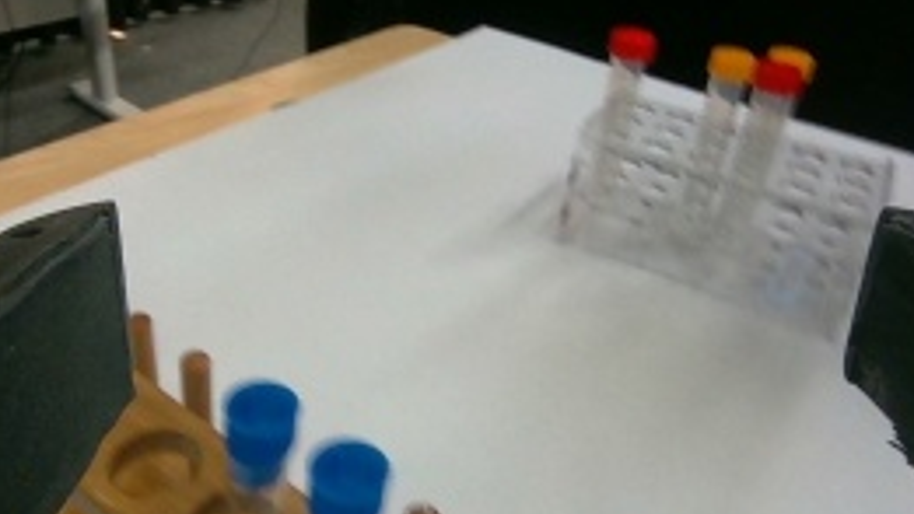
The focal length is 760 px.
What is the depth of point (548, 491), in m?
0.298
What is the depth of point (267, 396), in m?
0.164
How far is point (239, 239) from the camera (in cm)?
42.8
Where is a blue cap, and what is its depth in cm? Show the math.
Position in the image: (260, 403)
Edge pixels: (260, 382), (260, 484)
Apparent size = 484 - 382 = 102 px
Real size ~ 2.1 cm
Depth = focal length * real size / apparent size = 760 * 2.1 / 102 = 15.6 cm
